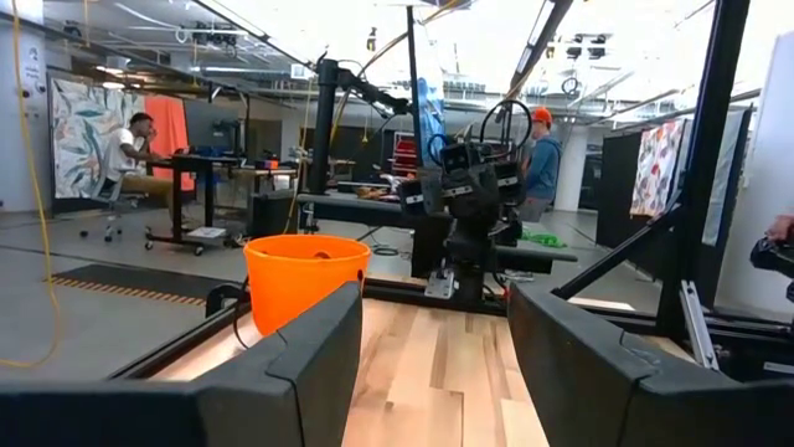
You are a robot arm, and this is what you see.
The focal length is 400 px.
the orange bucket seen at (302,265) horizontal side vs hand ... Left.
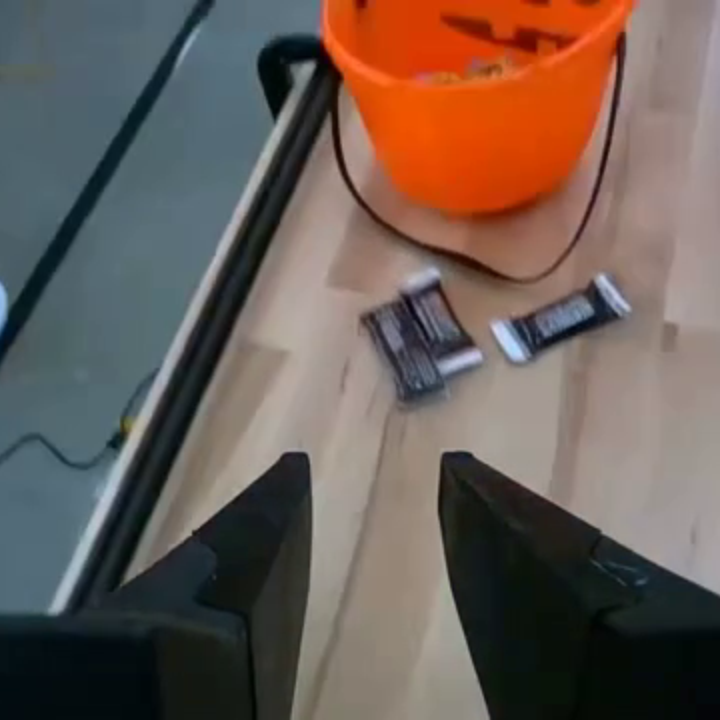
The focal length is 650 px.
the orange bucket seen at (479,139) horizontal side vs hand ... Right.
